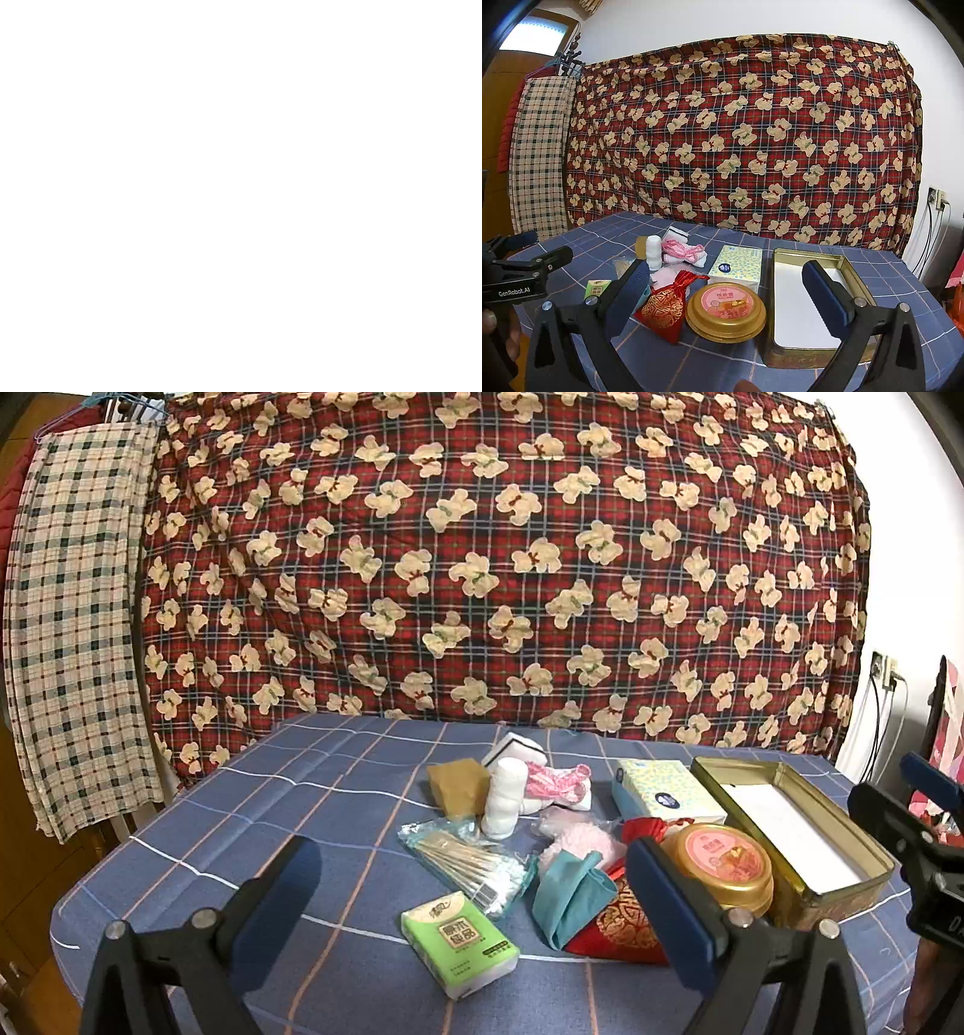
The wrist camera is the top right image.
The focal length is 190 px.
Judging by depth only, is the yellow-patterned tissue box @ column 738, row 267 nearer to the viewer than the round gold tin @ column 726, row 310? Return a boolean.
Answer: false
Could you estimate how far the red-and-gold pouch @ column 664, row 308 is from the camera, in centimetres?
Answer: I'd estimate 22.4 centimetres.
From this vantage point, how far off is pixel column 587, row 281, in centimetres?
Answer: About 28.0 centimetres.
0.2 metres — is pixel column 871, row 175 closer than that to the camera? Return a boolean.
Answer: false
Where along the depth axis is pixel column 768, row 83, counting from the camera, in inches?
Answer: Looks like 20.1 inches.
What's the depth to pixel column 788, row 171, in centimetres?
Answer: 55.6 centimetres from the camera.
